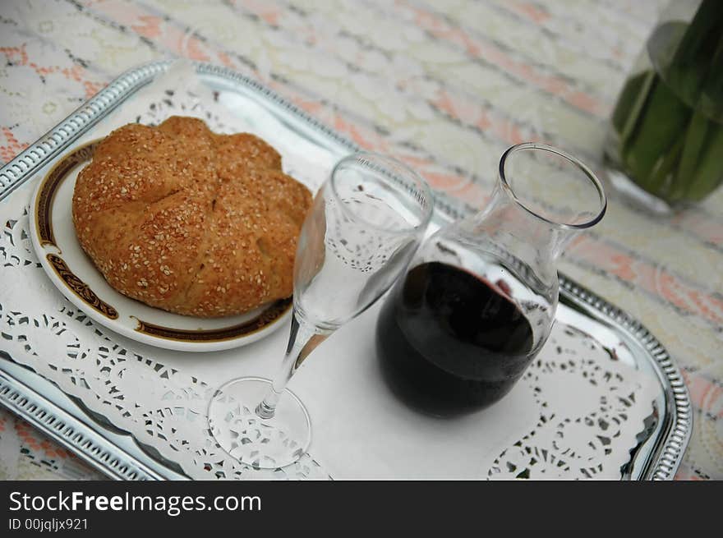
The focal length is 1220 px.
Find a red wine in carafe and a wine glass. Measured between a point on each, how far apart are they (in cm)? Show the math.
Red wine in carafe: pixel (452, 340), depth ~ 68.5 cm
Wine glass: pixel (326, 297), depth ~ 64.1 cm
Difference across the image ~ 7.4 cm
Depth difference = 68.5 - 64.1 = 4.4 cm
Straight-line distance = sqrt(difference across the image**2 + depth difference**2) = sqrt(7.4**2 + 4.4**2) = 8.6 cm
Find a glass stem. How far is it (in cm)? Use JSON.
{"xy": [291, 361], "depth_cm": 68.7}
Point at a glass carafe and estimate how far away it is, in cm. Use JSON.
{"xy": [487, 286], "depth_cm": 69.5}
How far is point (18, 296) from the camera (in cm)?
69.8
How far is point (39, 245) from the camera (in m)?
0.709
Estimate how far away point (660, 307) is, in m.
0.916
